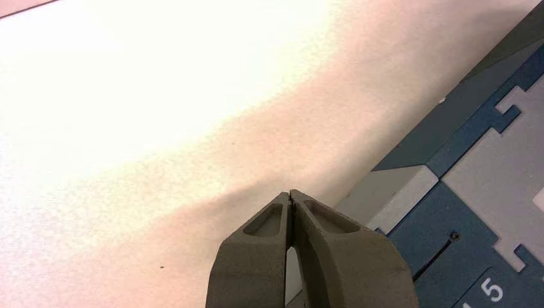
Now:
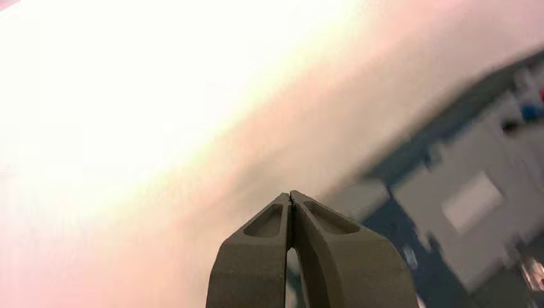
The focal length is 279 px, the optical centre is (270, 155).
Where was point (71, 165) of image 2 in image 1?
[129, 219]
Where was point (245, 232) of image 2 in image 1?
on the gripper
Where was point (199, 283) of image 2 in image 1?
out of view
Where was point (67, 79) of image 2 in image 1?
[146, 91]
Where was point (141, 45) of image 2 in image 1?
[259, 62]
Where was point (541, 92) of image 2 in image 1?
out of view
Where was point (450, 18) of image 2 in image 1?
out of view
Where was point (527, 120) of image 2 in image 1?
out of view
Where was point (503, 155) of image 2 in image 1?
out of view
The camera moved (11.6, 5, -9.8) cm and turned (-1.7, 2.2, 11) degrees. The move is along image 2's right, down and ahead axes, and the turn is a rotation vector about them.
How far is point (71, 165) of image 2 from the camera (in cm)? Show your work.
Match in image 1: (129, 219)
Lens distortion: small
Corrected for the turn = (129, 219) rotated by (1.7, -2.2, -11) degrees = (131, 239)
Parallax in y = 239 - 165 = 74 px
Pixels from centre = 239 - 155 = 84 px
Depth = (focal length × move down - pixels from centre × move ahead) / parallax = (279 × 5 - 84 × (-9.8)) / 74 = (1395 - (-823.2)) / 74 = 2218.2 / 74 = 30.0 cm
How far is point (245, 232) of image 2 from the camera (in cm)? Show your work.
Match in image 1: it moves with the camera, so can't triangulate
Depth ≈ 9.1 cm
